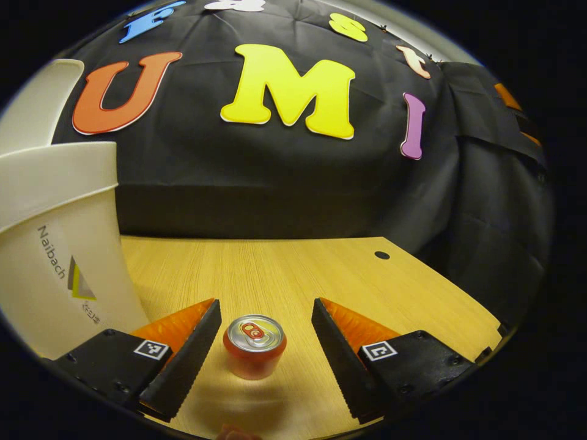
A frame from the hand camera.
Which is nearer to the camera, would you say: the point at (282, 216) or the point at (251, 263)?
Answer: It looks like the point at (251, 263) is nearer.
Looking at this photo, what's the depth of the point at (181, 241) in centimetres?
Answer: It's roughly 46.5 cm from the lens.
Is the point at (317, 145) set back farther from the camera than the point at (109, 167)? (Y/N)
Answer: Y
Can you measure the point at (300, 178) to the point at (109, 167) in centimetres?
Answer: Close to 42.8 cm.
